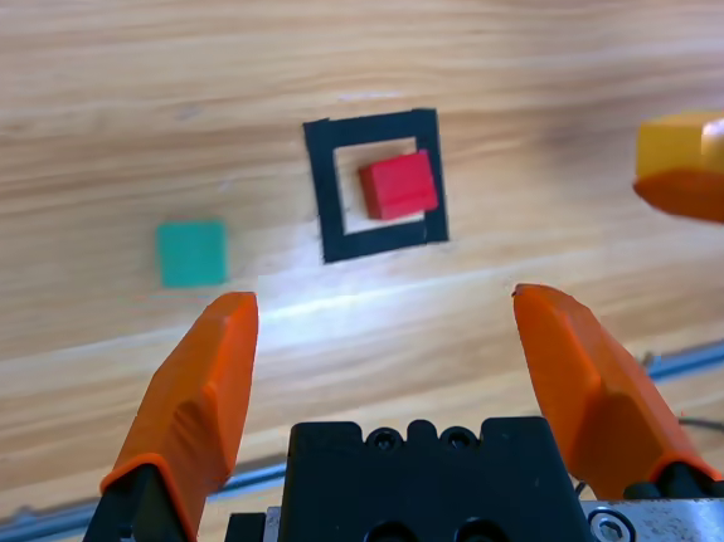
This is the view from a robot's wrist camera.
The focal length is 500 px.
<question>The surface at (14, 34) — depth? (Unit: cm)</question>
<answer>30.4 centimetres.</answer>
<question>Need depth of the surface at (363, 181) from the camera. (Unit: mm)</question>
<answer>364 millimetres.</answer>
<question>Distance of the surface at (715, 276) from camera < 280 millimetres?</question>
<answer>No.</answer>
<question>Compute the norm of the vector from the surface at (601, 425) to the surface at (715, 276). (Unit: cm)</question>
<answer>46.1 centimetres.</answer>
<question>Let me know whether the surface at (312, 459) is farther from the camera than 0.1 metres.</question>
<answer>No.</answer>
